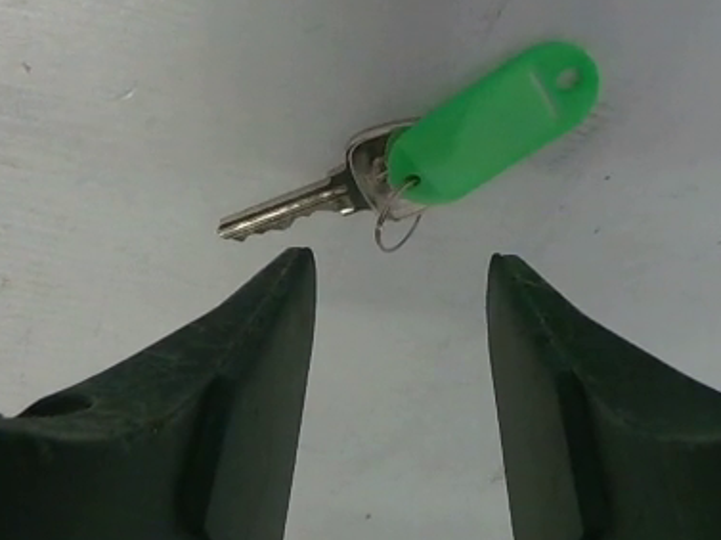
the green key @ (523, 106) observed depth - 16.0 centimetres
